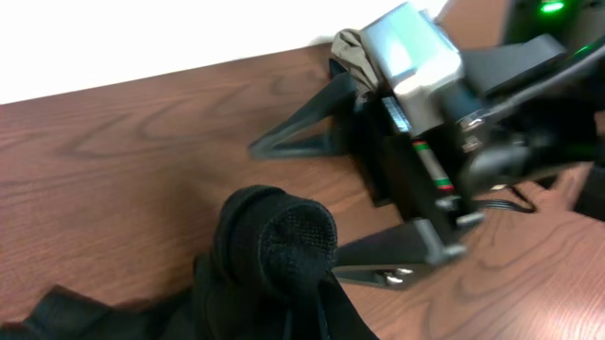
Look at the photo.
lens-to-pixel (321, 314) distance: 6 cm
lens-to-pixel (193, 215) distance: 42 cm
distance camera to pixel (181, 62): 52 cm
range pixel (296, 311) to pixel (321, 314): 1 cm
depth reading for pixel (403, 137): 17 cm
